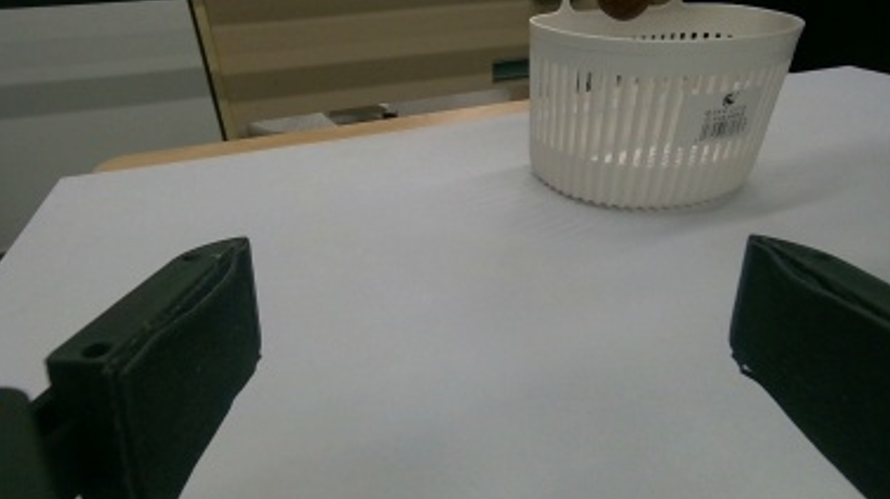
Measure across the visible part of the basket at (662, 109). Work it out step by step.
Real span: about 15.1 cm
Edge pixels: (529, 37), (769, 121)
Apparent span = sqrt((769 - 529)^2 + (121 - 37)^2) = 254 px
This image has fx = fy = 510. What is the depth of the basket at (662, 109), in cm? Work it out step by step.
Distance from the camera = focal length * real span / apparent span = 510 * 15.1 / 254 = 30.3 cm
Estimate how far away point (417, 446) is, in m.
0.175
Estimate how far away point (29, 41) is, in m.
1.129
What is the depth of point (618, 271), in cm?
25.9
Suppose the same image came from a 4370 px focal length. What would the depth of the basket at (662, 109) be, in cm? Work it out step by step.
Distance from the camera = focal length * real span / apparent span = 4370 * 15.1 / 254 = 259.8 cm
